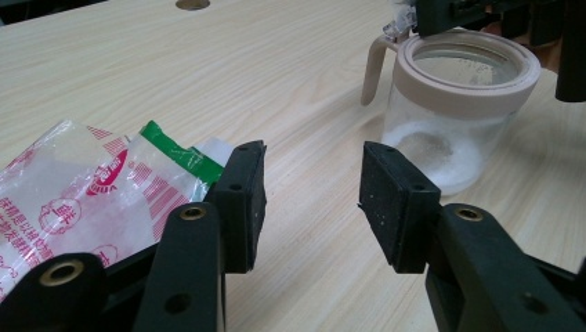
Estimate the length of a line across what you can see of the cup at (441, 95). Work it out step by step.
Physical size ≈ 11.3 cm
Edges: (369, 51), (501, 132)
Apparent size = √((501 - 369)² + (132 - 51)²) = 155 px
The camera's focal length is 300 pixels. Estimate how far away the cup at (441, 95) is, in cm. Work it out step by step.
Distance from the camera = focal length · physical size / apparent size = 300 · 11.3 / 155 = 21.9 cm
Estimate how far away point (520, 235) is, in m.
0.215
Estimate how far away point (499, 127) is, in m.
0.193
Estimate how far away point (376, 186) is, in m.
0.094
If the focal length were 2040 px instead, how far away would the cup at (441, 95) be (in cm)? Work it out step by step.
Distance from the camera = focal length · physical size / apparent size = 2040 · 11.3 / 155 = 148.7 cm
